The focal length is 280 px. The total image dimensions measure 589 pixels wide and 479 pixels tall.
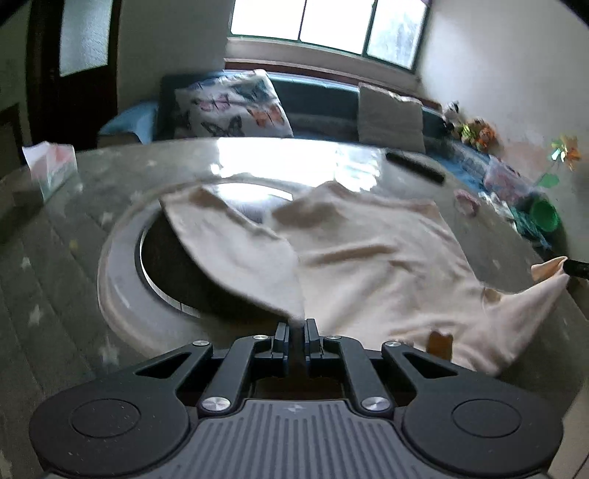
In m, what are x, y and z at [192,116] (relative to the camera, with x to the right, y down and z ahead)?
(-0.565, -0.779, 1.260)

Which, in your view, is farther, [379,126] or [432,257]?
[379,126]

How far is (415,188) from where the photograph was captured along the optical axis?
0.51 meters

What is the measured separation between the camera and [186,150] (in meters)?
0.48

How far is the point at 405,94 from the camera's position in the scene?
7.304 ft

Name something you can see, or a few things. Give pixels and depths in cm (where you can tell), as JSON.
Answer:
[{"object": "round metal-rimmed inset", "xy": [121, 265], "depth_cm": 25.2}, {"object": "tissue box", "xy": [52, 166]}, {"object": "cream-coloured garment", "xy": [368, 258], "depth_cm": 30.9}]

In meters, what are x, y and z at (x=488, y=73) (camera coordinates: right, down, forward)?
(1.653, -1.614, 1.503)

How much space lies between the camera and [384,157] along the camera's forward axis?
2.055ft

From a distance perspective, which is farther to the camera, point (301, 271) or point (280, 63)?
point (280, 63)

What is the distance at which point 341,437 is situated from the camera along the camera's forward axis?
50 millimetres

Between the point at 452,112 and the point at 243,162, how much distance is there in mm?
2414

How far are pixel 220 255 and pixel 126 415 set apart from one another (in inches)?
8.99

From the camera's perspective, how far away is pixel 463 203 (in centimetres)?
51.8

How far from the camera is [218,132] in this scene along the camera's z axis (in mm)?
1284

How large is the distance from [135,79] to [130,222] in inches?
70.55

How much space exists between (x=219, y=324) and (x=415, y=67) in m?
3.37

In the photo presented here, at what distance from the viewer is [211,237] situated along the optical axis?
0.29 m

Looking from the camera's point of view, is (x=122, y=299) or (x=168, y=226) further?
(x=168, y=226)
